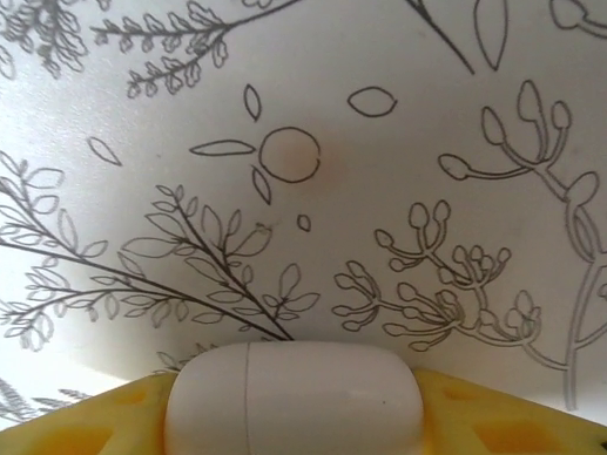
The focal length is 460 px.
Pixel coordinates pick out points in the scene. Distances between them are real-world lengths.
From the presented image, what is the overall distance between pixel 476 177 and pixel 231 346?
5.2 cm

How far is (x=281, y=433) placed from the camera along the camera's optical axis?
0.074 metres

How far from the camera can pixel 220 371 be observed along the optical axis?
7.9cm

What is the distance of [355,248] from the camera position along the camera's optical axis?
0.076 meters

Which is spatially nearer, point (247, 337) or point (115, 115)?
point (115, 115)

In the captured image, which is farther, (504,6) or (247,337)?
(247,337)

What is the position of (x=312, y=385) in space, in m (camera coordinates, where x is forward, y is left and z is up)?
(0.076, -0.002, -0.026)

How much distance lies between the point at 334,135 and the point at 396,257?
0.079ft

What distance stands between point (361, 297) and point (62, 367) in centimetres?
6.4

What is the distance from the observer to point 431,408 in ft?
0.251

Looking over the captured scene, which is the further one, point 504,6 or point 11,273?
point 11,273

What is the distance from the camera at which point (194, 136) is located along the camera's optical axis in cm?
6.6

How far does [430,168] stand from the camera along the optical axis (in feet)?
0.222

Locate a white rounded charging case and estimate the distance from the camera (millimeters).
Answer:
(291,414), 74 millimeters

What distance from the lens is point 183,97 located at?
63 millimetres

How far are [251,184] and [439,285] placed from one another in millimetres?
37

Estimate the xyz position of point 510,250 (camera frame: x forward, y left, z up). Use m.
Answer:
(0.075, -0.033, -0.004)

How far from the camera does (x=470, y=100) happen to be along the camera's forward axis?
0.062 meters
